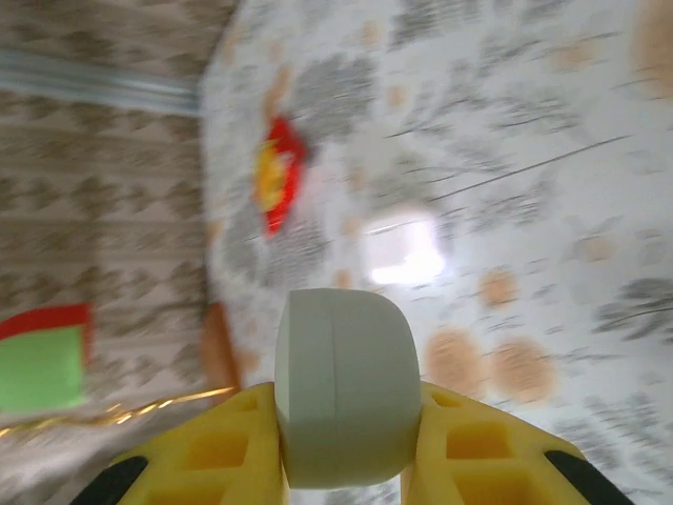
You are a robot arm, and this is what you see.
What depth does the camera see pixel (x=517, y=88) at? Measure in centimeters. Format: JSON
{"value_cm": 18.2}
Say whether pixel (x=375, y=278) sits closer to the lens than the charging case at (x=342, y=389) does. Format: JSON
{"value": false}
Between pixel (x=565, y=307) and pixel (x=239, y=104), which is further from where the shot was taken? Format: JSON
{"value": "pixel (x=239, y=104)"}
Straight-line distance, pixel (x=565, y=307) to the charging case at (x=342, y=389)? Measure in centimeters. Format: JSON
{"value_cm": 13.1}
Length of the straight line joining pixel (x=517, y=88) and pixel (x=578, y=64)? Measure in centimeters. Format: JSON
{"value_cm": 2.7}
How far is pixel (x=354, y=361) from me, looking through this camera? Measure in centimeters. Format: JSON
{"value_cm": 7.5}
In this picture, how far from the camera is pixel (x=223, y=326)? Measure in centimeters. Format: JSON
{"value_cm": 57.2}
